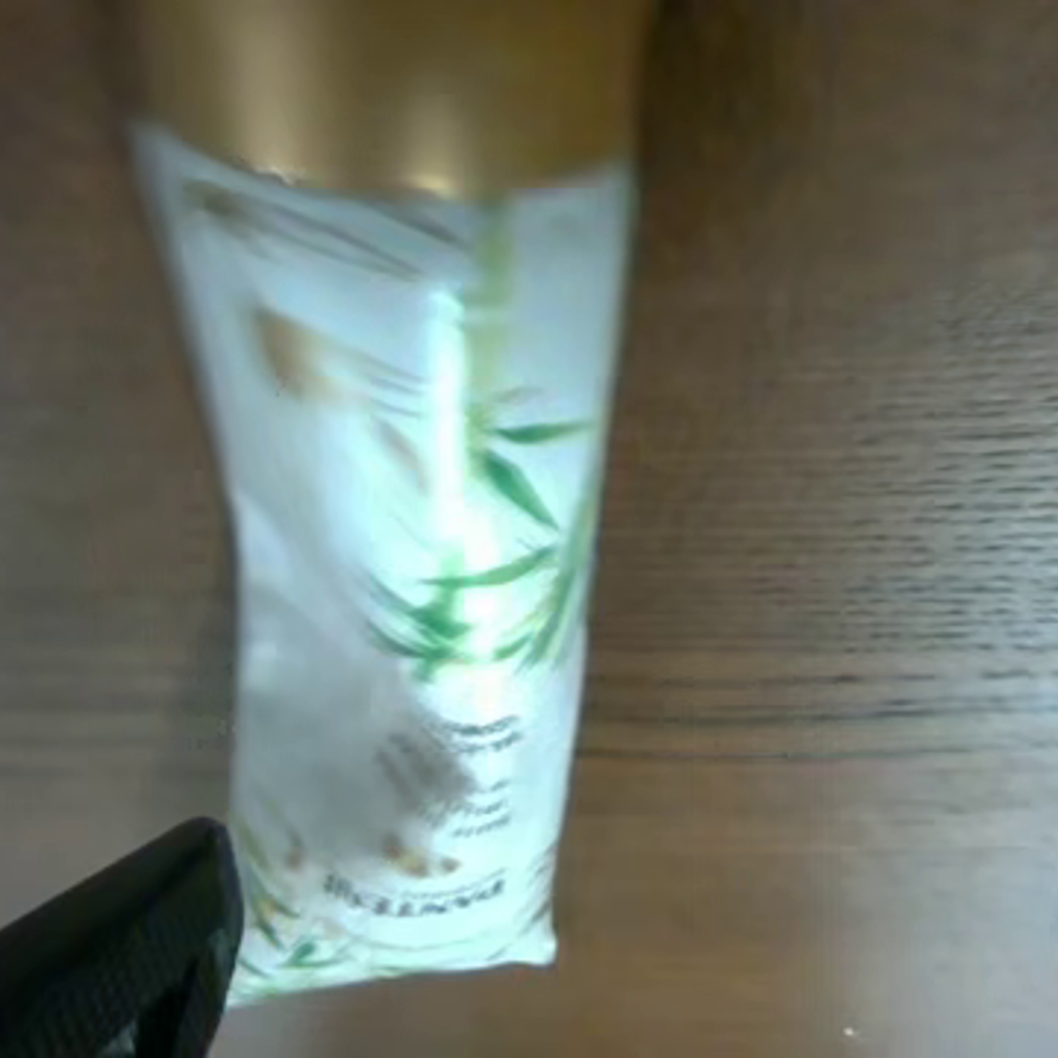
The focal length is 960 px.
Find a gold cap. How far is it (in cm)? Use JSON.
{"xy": [448, 98], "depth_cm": 11.8}
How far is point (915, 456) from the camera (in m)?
0.151
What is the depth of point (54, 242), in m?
0.137
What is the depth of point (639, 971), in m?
0.230
